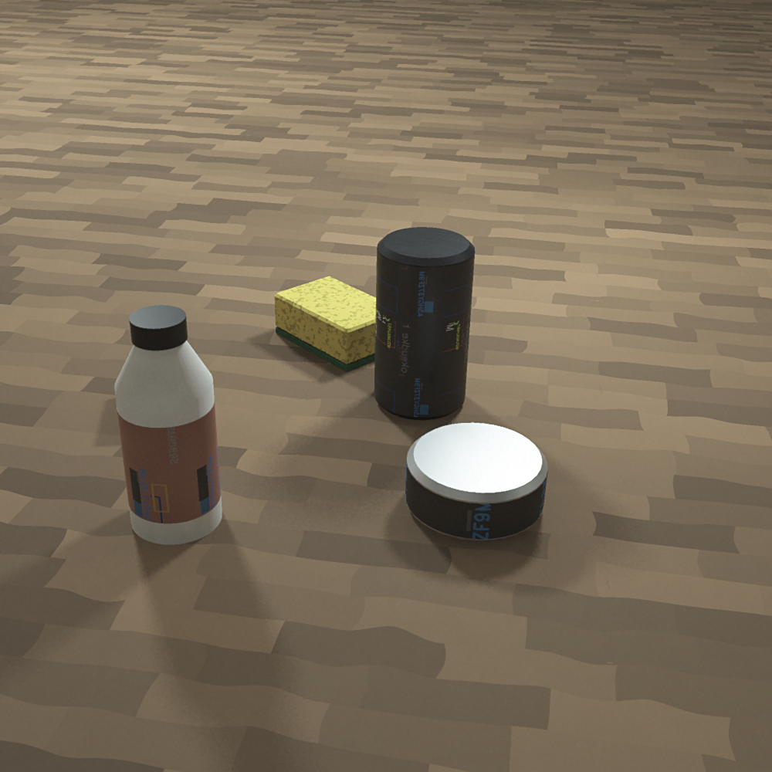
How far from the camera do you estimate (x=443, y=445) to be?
619 mm

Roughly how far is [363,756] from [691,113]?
1.296 meters

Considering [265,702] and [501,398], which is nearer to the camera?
[265,702]

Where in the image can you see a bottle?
[167,431]

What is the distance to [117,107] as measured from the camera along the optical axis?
1.472 m

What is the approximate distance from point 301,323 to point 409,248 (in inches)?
6.22

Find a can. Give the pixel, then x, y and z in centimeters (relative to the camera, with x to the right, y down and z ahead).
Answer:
(422, 321), at (2.4, -4.3, 67.3)

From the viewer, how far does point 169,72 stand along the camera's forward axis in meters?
1.683

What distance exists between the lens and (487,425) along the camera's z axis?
64.1cm

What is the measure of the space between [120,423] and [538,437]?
0.287 metres

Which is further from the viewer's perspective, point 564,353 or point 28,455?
point 564,353

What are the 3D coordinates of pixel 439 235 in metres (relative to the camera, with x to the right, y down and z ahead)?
(0.037, -0.102, 0.691)

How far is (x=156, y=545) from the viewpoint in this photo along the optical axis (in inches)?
23.00

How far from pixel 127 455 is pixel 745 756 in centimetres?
35.0

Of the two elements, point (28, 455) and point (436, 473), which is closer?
point (436, 473)

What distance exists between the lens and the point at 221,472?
652 millimetres

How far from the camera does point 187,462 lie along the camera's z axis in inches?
22.14

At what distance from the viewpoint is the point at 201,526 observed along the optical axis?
58.8cm

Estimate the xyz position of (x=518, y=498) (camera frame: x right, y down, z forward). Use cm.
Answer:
(7.6, 6.4, 58.1)
